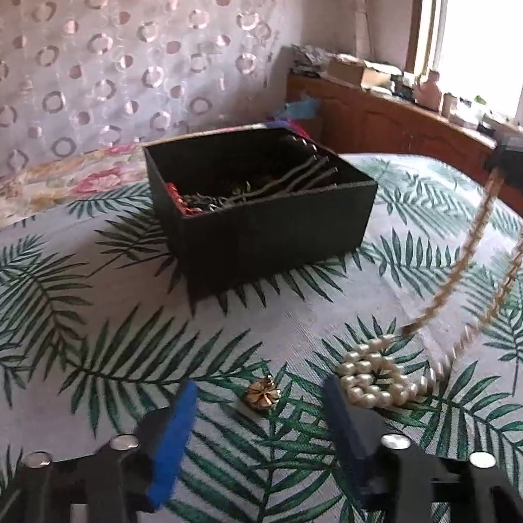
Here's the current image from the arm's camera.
Image-space vertical direction needed to move the black jewelry box at column 223, row 249 onto the small gold flower charm: up or down?
down
To get the fern-print cloth at column 65, row 325 to the horizontal middle of the wrist-camera image, which way does it need to be moved sideways?
right
Which direction, right or left, gets the black jewelry box at column 223, row 249 over to the fern-print cloth at column 65, row 325?
left
Is the small gold flower charm small enough across to fit between gripper fingers set to 4 cm?
yes
